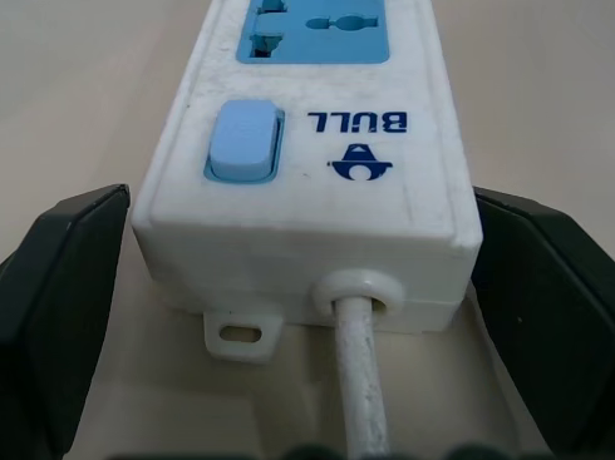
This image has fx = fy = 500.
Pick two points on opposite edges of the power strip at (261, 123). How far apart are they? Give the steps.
True size ≈ 5.6 cm
Edges: (157, 146), (448, 82)
Apparent size = sqrt((448 - 157)^2 + (146 - 82)^2) = 298 px
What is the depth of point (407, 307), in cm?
8.7
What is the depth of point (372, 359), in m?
0.08
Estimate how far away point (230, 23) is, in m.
0.12
